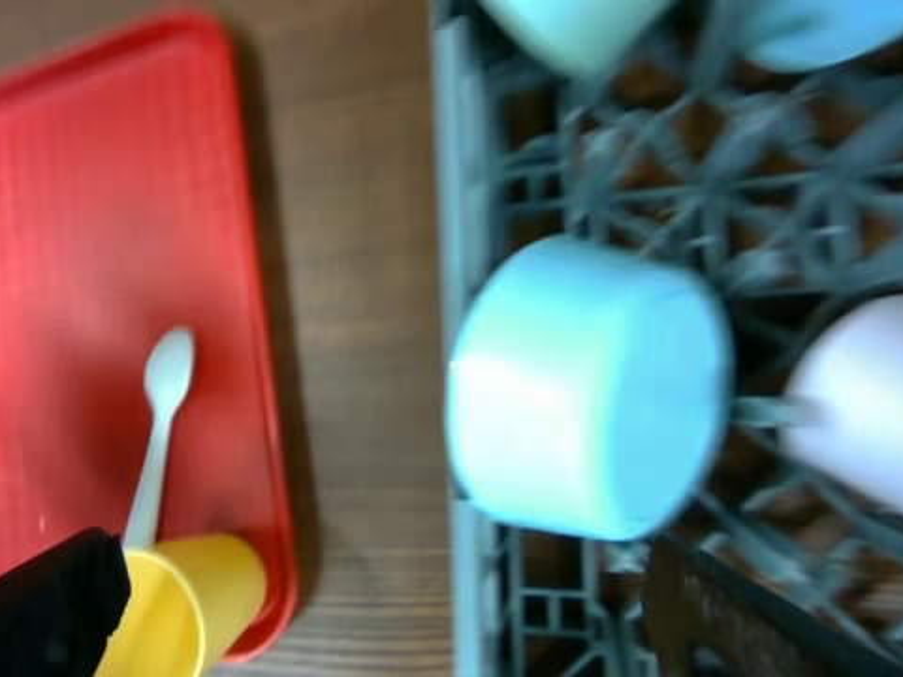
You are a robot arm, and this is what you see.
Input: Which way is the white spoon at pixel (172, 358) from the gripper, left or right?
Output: left
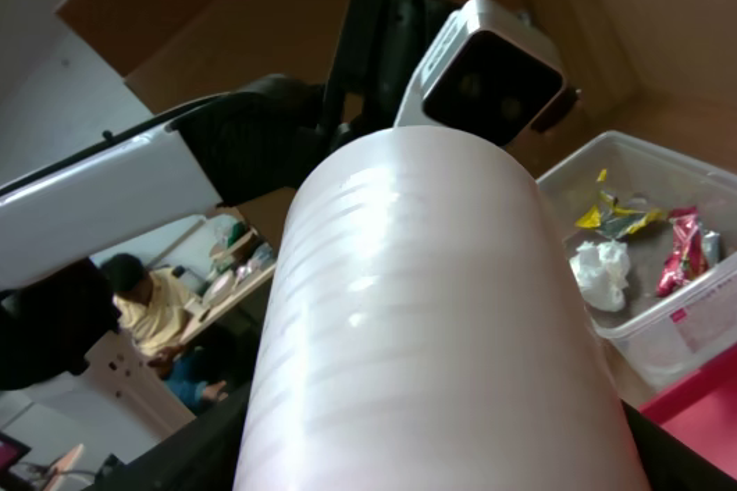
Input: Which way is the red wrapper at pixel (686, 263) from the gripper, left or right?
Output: right
